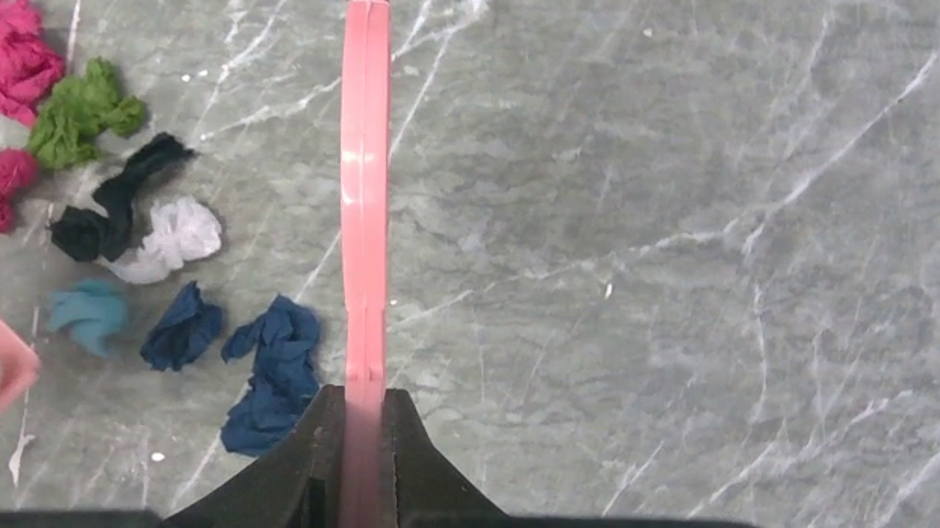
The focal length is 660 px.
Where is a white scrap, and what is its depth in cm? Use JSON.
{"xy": [180, 241], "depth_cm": 38.1}
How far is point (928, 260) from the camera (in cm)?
39.6
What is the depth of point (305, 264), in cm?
39.3
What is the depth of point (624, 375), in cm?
39.9
